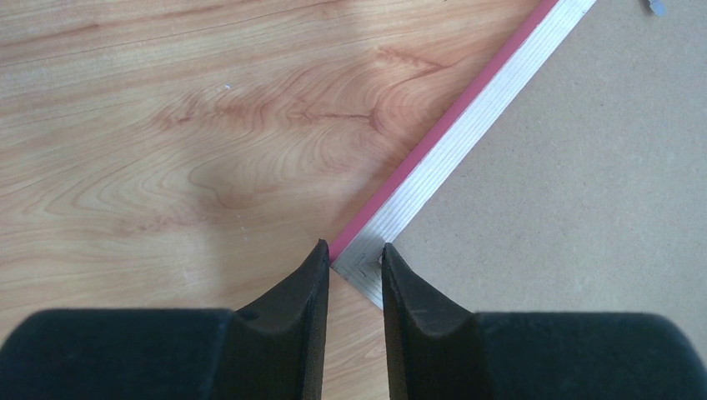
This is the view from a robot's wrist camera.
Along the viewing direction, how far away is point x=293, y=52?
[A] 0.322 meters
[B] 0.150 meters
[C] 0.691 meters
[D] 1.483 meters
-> B
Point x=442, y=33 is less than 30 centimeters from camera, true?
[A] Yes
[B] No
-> A
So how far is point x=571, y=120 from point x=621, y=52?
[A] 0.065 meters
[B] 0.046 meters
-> B
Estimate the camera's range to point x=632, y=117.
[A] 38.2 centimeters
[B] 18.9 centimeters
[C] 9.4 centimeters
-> B
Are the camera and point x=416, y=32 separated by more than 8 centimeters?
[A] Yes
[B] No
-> A
